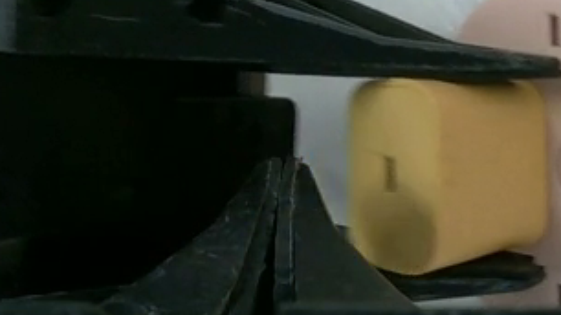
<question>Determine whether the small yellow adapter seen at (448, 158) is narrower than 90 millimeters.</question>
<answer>Yep</answer>
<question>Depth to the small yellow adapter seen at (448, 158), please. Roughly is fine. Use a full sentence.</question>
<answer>The camera sees the small yellow adapter seen at (448, 158) at a depth of 0.15 meters.</answer>
